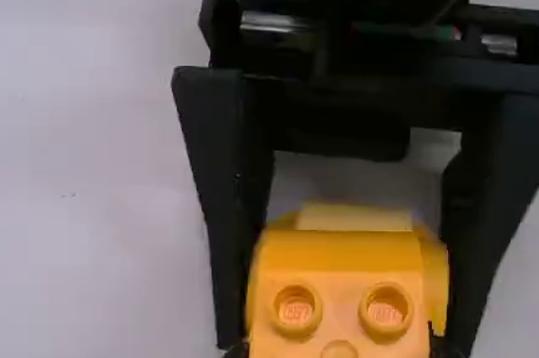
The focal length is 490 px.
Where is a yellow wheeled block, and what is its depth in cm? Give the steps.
Pixel: (347, 287)
Edge pixels: (251, 342), (429, 351)
Size in pixels = √((429 − 251)² + (351 − 342)²) = 178 px
Actual size ≈ 3.1 cm
Distance from the camera = focal length × actual size / size in pixels = 490 × 3.1 / 178 = 8.5 cm
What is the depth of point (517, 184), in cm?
12.7
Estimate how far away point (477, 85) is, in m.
0.128
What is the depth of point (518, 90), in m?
0.127
